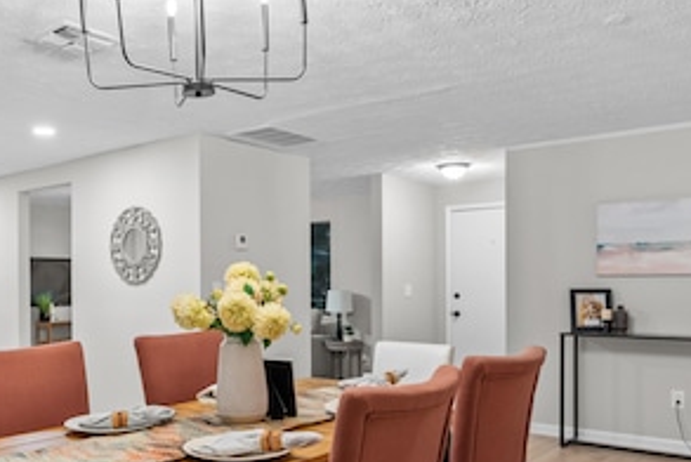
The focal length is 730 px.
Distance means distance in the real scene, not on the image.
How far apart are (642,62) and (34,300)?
6.15 metres

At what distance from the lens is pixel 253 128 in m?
4.90

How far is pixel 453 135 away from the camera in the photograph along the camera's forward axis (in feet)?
17.7

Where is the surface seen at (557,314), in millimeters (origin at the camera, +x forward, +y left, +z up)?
(5594, -1505, -628)

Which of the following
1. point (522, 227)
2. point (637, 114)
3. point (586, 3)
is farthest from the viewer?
point (522, 227)

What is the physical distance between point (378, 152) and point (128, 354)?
8.24ft

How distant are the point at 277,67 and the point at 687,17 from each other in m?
1.69

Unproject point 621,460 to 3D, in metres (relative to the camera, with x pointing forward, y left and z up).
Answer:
(4.90, -1.73, -1.49)

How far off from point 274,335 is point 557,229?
12.6ft

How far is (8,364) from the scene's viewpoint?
7.68 ft

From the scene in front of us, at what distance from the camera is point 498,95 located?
4.31 meters

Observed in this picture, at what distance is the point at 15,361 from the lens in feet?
7.79

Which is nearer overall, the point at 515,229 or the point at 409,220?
the point at 515,229

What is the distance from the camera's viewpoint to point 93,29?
113 inches

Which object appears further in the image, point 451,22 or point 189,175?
point 189,175

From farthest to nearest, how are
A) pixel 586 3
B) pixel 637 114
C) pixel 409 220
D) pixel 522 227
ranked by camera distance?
1. pixel 409 220
2. pixel 522 227
3. pixel 637 114
4. pixel 586 3

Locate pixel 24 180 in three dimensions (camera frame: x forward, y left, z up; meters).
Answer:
(6.30, 2.92, 0.47)

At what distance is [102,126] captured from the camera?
181 inches

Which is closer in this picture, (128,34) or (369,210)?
(128,34)

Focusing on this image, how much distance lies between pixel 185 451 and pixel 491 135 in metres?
4.02

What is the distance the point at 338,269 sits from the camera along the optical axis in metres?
8.39

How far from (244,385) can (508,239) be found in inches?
153

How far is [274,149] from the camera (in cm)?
562
